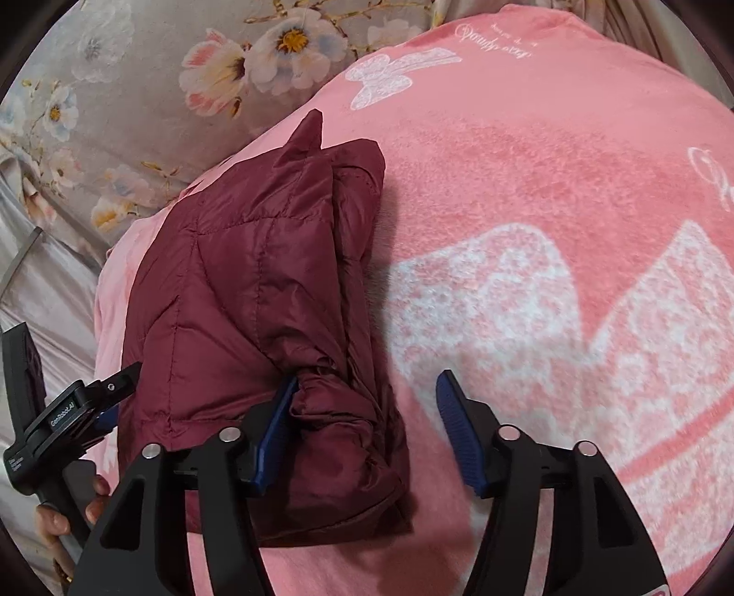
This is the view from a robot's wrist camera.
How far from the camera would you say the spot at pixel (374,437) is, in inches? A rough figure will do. 4
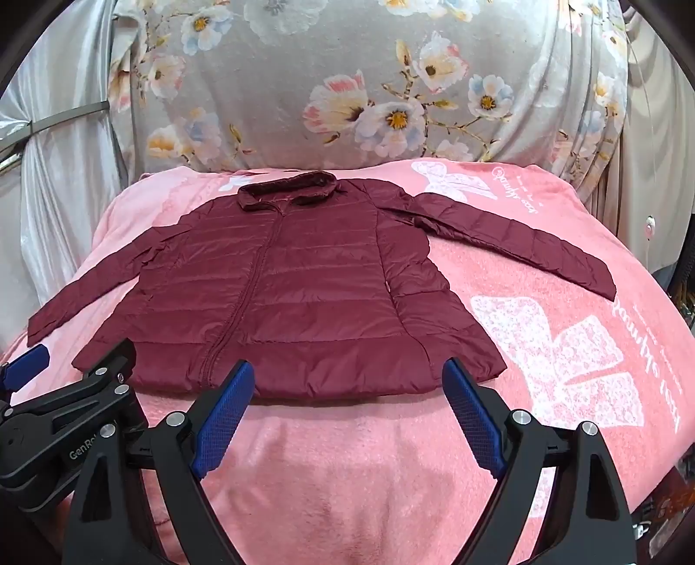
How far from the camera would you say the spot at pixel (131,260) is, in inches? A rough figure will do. 17
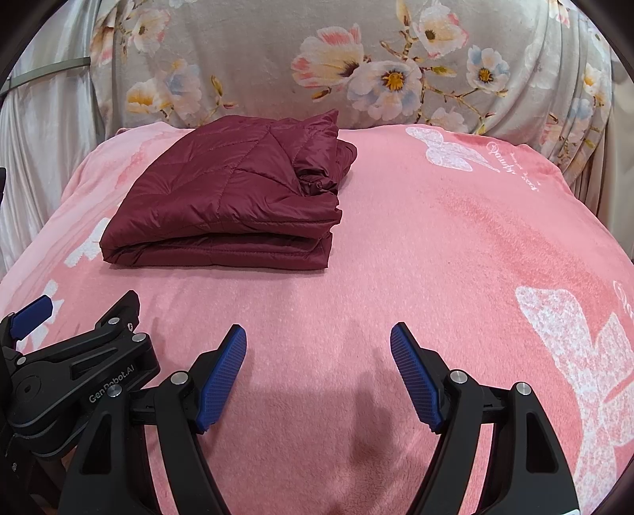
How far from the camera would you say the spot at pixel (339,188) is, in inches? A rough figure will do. 13
